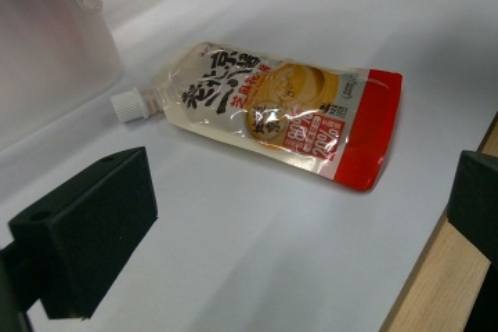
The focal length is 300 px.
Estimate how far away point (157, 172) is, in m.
0.173
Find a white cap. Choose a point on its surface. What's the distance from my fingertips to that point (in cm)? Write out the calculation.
Where the fingertips would meet: pixel (307, 171), depth ≈ 11.2 cm
White cap: pixel (129, 104), depth ≈ 18.2 cm
Ahead = object depth − fingertip depth = 18.2 − 11.2 = 7.0 cm
Right of the fingertips ≈ -10.2 cm
Down from the fingertips ≈ -4.0 cm
Distance = √(ahead² + right² + down²) = √(7.0² + (-10.2)² + (-4.0)²) = 13.0 cm
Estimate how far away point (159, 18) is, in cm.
26.4
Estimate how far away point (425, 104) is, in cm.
20.0
